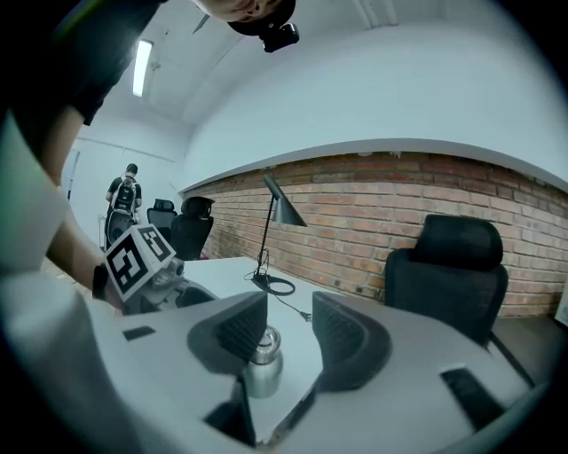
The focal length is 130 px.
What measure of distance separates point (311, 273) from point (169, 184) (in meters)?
3.69

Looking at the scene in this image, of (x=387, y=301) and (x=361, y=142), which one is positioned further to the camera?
(x=361, y=142)

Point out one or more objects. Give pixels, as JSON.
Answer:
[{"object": "cup", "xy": [260, 364]}]

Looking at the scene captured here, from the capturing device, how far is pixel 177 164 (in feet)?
8.48

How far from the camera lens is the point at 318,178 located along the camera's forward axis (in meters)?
0.71

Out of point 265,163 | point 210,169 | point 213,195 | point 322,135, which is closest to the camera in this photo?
point 322,135

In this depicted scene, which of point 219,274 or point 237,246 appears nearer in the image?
point 219,274

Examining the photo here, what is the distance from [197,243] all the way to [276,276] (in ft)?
2.61

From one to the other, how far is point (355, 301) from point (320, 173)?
721mm

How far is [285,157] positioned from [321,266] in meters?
0.64

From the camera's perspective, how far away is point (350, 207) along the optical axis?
599 millimetres

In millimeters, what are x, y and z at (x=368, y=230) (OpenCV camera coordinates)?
(360, 14, 543)

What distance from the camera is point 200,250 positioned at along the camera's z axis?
1.12 m

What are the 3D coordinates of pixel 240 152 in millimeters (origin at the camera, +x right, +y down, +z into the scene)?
(-376, -599, 972)

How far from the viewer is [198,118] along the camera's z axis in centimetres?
234.4

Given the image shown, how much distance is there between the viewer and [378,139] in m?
0.42

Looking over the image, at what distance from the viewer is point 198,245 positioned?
1051mm

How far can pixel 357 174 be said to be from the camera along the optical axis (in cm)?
58.5
